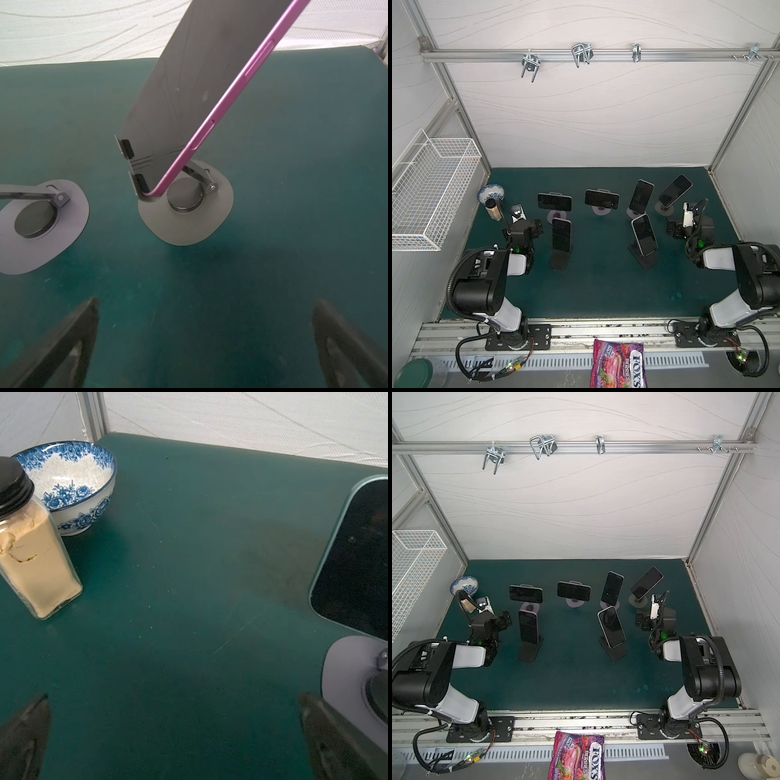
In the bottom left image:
### how far left-right is the jar at (x=12, y=535) relative to the hand
Left by 9.7 cm

### how far left-right is the bowl at (x=71, y=480) relative to the hand
Left by 11.7 cm

### What's the approach-axis offset to the jar at (x=12, y=535) from the fingertips?
Roughly 8.6 cm

